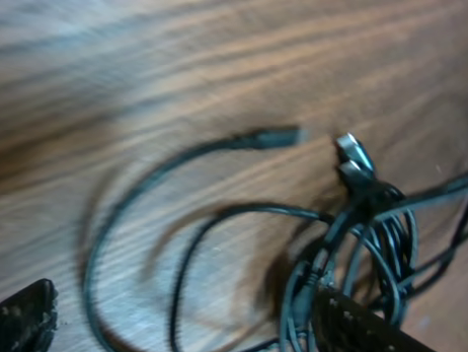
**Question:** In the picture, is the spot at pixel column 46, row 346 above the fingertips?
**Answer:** No.

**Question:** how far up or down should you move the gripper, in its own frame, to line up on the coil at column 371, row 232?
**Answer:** Move 2.6cm down.

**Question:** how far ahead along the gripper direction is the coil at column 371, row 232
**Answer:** Still 7.2cm.

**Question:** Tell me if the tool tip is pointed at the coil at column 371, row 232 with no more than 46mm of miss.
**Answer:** No

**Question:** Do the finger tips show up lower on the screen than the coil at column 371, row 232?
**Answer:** Yes.

